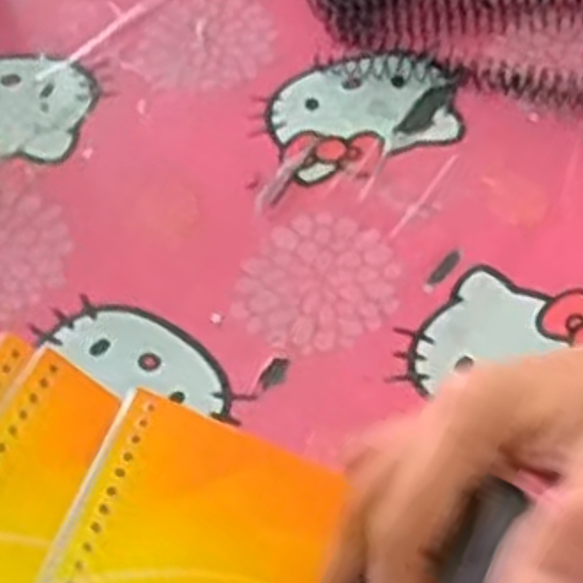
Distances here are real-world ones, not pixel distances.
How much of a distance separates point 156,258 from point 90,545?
141 mm

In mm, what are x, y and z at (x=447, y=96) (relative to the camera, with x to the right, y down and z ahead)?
(69, -85, 492)

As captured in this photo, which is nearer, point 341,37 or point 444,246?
point 444,246

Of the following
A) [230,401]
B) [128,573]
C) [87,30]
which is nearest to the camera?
[128,573]

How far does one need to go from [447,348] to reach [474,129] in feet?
0.380

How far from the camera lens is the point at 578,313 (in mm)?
417

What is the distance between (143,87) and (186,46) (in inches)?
1.28

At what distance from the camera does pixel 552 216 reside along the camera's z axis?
446 mm

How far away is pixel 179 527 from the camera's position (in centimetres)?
34.8

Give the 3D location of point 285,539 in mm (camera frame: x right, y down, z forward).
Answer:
(-2, 80, 355)

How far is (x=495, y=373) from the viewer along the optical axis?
0.284 meters

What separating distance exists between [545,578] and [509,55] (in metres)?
0.323

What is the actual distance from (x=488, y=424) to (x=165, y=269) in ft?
0.647

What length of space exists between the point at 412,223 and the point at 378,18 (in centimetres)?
11.9

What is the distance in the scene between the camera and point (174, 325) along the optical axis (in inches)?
16.75

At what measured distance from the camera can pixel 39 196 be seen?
473 mm

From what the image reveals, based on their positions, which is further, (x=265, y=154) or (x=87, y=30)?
(x=87, y=30)

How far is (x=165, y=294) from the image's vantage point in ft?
1.425

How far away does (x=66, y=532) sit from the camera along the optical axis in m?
0.339

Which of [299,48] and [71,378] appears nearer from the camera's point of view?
[71,378]

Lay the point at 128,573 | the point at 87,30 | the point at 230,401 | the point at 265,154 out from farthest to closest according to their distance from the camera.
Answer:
the point at 87,30 → the point at 265,154 → the point at 230,401 → the point at 128,573

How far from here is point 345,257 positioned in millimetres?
441

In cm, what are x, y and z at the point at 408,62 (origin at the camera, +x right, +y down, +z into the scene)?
(5.3, -10.2, 50.5)
